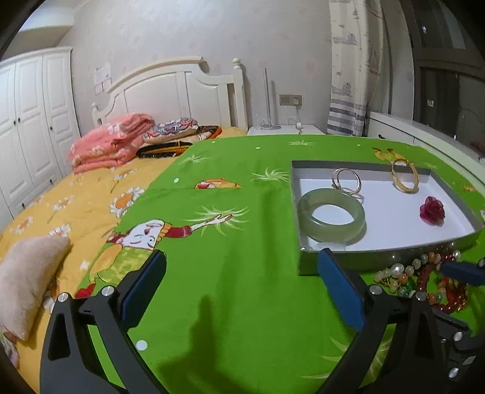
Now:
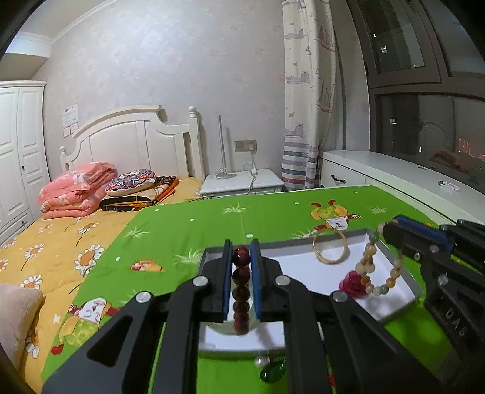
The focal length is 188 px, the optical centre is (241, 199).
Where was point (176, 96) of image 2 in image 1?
[218, 49]
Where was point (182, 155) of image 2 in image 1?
[226, 106]
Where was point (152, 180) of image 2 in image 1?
[195, 127]
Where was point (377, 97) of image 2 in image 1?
[421, 70]
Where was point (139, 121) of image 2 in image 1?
[179, 73]
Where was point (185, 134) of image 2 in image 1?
[229, 85]
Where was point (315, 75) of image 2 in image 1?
[364, 38]
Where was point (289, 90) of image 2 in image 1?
[337, 50]
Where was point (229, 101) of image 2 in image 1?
[274, 56]
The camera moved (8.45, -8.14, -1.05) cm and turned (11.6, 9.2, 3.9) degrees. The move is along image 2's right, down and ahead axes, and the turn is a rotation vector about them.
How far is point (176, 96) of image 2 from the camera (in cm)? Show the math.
Match in image 1: (218, 49)
Lens distortion: too large to triangulate
Depth: about 125.8 cm
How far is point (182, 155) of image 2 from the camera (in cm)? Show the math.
Match in image 1: (226, 106)
Lens distortion: too large to triangulate
Depth: about 139.1 cm
